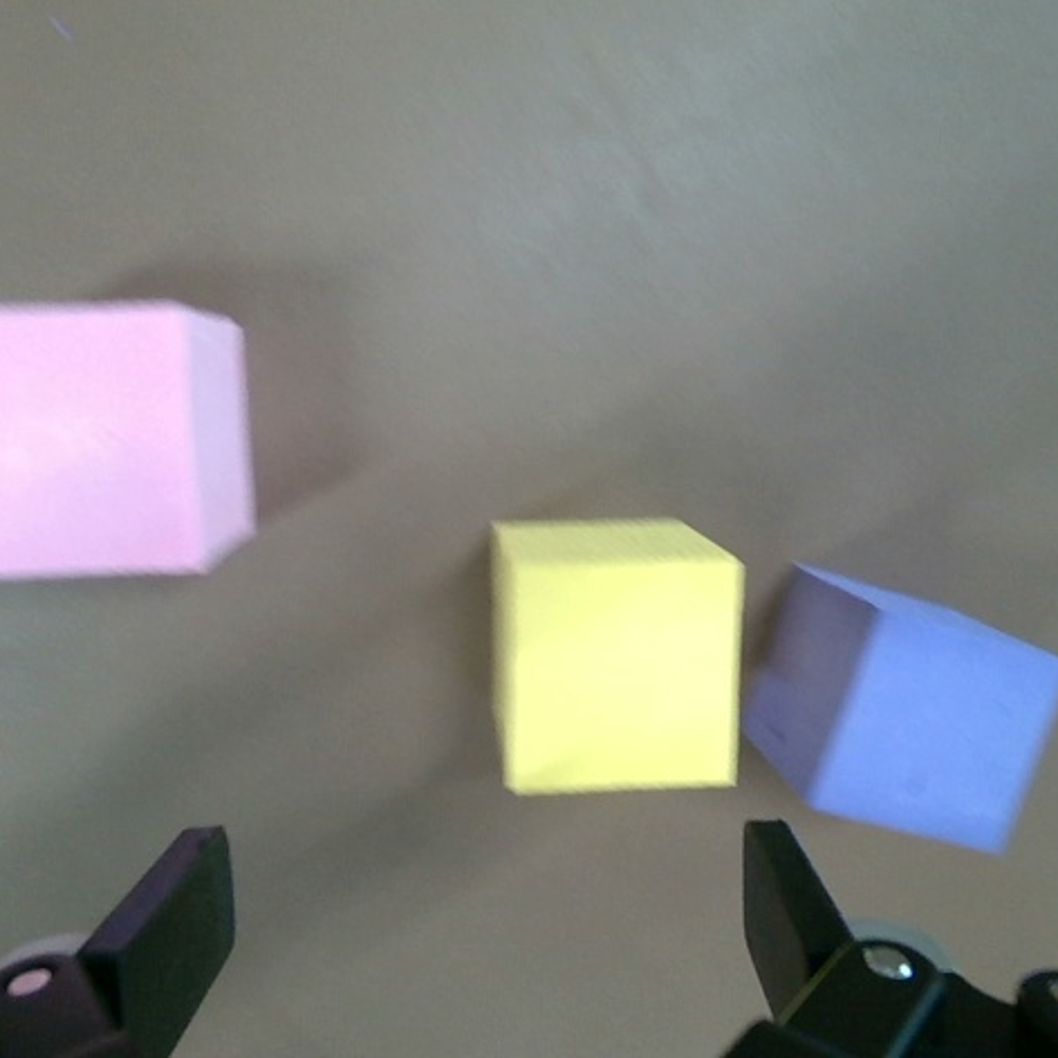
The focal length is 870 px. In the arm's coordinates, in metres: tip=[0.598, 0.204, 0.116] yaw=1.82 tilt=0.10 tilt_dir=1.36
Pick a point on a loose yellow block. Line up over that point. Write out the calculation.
Loose yellow block: at (613, 648)
Going straight down, the gripper lands at: (476, 652)
Error right in the picture ≈ 0.034 m
Error up in the picture ≈ 0.018 m
Picture right, in the arm's axes = (cos(yaw), sin(yaw)) = (cos(1.82), sin(1.82)) = (-0.247, 0.969)
Picture up, in the arm's axes = (-sin(yaw), cos(yaw)) = (-0.969, -0.247)
Move = error right * picture right + error up * picture up = 0.034 * (-0.247, 0.969) + 0.018 * (-0.969, -0.247) = (-0.026, 0.029) m
Goal = tip + move = (0.598, 0.204) + (-0.026, 0.029) = (0.572, 0.233) m
Length of the move = sqrt((-0.026)^2 + 0.029^2) = 0.039 m
Lined up already (within 0.02 m)? 0.039 >= 0.02, so no
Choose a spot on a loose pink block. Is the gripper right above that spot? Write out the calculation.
Loose pink block: at (70, 435)
Going straight down, the gripper lands at: (476, 652)
Error right in the picture ≈ -0.093 m
Error up in the picture ≈ 0.074 m
Picture right, in the arm's axes = (cos(yaw), sin(yaw)) = (cos(1.82), sin(1.82)) = (-0.247, 0.969)
Picture up, in the arm's axes = (-sin(yaw), cos(yaw)) = (-0.969, -0.247)
Move = error right * picture right + error up * picture up = -0.093 * (-0.247, 0.969) + 0.074 * (-0.969, -0.247) = (-0.049, -0.108) m
Goal = tip + move = (0.598, 0.204) + (-0.049, -0.108) = (0.549, 0.096) m
Length of the move = sqrt((-0.049)^2 + (-0.108)^2) = 0.119 m
Lined up (within 0.02 m)? 0.119 >= 0.02, so no
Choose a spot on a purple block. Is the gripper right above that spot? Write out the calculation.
Purple block: at (908, 700)
Going straight down, the gripper lands at: (476, 652)
Error right in the picture ≈ 0.116 m
Error up in the picture ≈ -0.001 m
Picture right, in the arm's axes = (cos(yaw), sin(yaw)) = (cos(1.82), sin(1.82)) = (-0.247, 0.969)
Picture up, in the arm's axes = (-sin(yaw), cos(yaw)) = (-0.969, -0.247)
Move = error right * picture right + error up * picture up = 0.116 * (-0.247, 0.969) + (-0.001) * (-0.969, -0.247) = (-0.028, 0.113) m
Goal = tip + move = (0.598, 0.204) + (-0.028, 0.113) = (0.570, 0.317) m
Length of the move = sqrt((-0.028)^2 + 0.113^2) = 0.116 m
Lined up (within 0.02 m)? 0.116 >= 0.02, so no
